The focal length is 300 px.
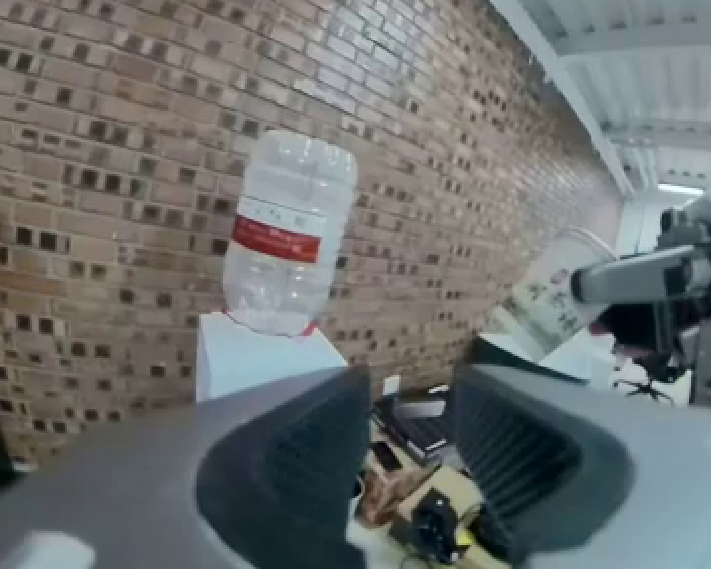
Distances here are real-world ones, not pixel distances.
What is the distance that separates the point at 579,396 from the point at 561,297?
0.14m

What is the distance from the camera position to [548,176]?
178.4cm

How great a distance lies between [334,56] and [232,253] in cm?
73.3

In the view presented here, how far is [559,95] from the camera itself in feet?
5.26

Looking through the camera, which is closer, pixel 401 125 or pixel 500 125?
pixel 401 125

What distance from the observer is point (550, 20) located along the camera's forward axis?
131.2cm

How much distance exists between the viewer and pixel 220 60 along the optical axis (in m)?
0.67

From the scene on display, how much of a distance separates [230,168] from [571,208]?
8.877 feet

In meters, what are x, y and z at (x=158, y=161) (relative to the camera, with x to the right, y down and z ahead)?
(-0.539, -0.306, 0.699)

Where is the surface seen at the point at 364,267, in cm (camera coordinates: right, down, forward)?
(3.4, -6.5, 117.4)

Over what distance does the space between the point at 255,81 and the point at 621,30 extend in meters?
2.37

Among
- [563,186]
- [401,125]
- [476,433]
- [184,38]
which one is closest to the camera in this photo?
[476,433]

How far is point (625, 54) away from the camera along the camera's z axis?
44.11 inches

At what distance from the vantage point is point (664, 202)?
9.501 ft

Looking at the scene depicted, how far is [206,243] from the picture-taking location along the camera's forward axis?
846 millimetres

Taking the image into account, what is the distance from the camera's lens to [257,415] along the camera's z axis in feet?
0.28

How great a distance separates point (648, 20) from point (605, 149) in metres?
1.65

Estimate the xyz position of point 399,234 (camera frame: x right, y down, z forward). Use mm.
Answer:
(183, -207, 1212)

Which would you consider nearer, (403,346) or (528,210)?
(403,346)

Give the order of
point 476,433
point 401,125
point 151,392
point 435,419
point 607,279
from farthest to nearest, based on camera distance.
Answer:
point 435,419 > point 401,125 > point 151,392 > point 607,279 > point 476,433

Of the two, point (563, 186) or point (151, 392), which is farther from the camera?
point (563, 186)

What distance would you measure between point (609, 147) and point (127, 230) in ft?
13.21

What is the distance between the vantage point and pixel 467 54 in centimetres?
106.6
